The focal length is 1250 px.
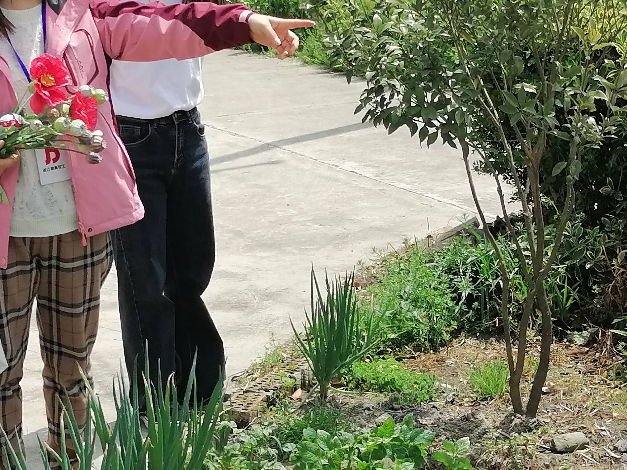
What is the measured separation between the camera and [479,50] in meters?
3.59

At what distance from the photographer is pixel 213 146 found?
26.4 feet

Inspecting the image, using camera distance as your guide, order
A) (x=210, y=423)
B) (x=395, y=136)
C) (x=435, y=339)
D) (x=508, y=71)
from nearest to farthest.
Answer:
(x=210, y=423) < (x=508, y=71) < (x=435, y=339) < (x=395, y=136)

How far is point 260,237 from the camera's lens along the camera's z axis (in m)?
6.03

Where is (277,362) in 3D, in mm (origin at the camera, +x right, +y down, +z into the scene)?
(-122, 442, 4400)

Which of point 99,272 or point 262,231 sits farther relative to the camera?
point 262,231

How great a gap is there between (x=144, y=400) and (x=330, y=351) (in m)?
0.61

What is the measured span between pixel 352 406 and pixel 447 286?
37.1 inches

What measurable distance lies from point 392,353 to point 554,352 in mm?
589

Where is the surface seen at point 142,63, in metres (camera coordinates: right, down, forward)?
(-0.47, -0.48, 3.50)

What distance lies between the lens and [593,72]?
11.8 feet

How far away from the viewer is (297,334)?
4.01 meters

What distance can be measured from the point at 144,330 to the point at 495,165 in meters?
1.26

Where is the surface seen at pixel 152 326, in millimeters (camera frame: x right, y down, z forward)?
(-455, 258, 3618)

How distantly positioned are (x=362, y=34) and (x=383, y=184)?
130 inches

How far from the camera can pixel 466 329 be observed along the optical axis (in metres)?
4.78

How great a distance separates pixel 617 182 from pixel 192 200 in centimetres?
177

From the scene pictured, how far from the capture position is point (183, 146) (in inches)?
142

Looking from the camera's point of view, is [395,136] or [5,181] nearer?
[5,181]

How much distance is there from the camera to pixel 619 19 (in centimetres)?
391

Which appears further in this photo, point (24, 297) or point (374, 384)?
point (374, 384)

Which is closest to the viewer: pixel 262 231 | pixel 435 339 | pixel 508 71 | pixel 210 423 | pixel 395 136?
pixel 210 423

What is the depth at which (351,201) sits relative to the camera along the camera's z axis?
6.58m
